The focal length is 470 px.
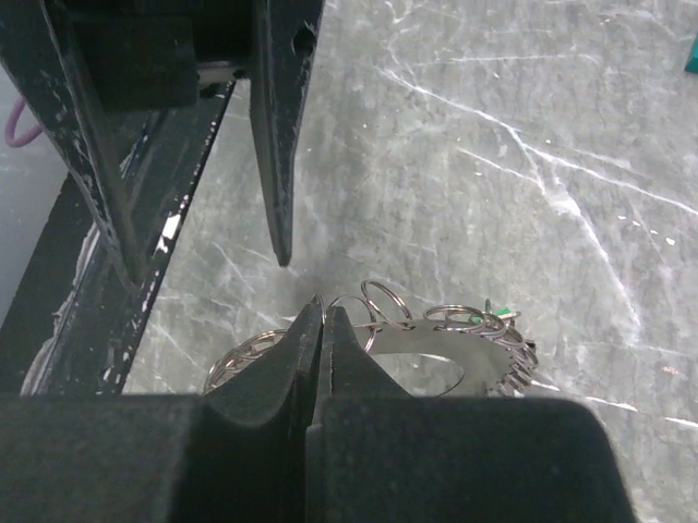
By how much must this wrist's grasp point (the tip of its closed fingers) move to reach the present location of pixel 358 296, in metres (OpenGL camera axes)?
(0.014, -0.005, -0.161)

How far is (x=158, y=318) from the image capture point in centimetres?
33.9

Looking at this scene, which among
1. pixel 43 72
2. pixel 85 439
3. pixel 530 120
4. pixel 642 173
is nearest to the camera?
pixel 85 439

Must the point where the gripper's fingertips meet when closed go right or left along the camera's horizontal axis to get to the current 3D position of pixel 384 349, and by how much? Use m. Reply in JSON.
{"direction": "right", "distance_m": 0.030}

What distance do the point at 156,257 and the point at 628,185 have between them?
0.327m

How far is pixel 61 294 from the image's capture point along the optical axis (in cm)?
35.6

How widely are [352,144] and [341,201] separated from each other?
45 millimetres

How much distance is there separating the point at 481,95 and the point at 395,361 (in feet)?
0.638

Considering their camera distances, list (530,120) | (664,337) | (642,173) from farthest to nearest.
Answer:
(530,120) → (642,173) → (664,337)

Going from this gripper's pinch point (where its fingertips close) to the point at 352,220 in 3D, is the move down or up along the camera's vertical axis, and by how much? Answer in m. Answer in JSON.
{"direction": "up", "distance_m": 0.046}

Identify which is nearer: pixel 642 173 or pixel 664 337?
pixel 664 337

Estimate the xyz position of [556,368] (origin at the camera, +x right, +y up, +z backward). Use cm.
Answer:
(12.1, -6.2, -27.6)

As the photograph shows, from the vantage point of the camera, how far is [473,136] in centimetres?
32.6

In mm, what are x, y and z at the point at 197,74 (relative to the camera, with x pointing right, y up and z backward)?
(-59, 73, -183)

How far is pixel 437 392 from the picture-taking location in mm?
286

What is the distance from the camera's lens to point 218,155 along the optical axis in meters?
0.368

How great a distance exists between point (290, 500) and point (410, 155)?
29.4cm

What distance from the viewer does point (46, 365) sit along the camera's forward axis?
0.344 meters

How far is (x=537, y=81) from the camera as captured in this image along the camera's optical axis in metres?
0.328

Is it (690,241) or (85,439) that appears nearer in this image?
(85,439)

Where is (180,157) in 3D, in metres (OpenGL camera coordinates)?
(-0.134, 0.083, -0.373)

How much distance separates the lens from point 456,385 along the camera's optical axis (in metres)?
0.284

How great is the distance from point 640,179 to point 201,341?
0.306 metres

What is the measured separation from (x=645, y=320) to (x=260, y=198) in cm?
26.1

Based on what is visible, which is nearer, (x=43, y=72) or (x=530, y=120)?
(x=43, y=72)

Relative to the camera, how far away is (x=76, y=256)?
0.363 m

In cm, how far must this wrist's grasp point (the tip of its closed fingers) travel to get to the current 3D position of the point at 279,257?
4.5
